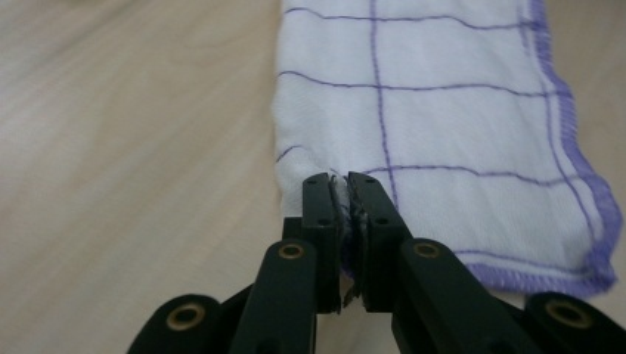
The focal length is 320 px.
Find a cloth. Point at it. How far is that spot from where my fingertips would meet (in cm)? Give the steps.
Where the fingertips would meet: pixel (340, 198), depth ≈ 11.4 cm
Cloth: pixel (424, 99), depth ≈ 15.7 cm
Forward = object depth − fingertip depth = 15.7 − 11.4 = 4.3 cm
Right of the fingertips ≈ 4.5 cm
Down from the fingertips ≈ -4.6 cm
Total distance = √(forward² + right² + down²) = √(4.3² + 4.5² + (-4.6)²) = 7.7 cm
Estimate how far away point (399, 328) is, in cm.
7.2
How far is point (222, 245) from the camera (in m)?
0.121
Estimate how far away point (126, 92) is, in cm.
15.1
